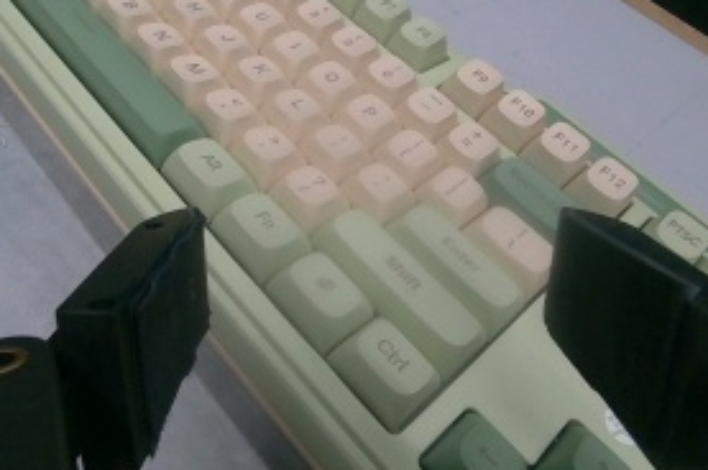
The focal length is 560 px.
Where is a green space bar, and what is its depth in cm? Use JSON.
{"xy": [141, 106], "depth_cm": 15.9}
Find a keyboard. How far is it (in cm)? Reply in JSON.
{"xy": [246, 90], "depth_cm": 17.7}
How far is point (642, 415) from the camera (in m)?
0.077
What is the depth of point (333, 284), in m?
0.136
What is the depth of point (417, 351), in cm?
13.2
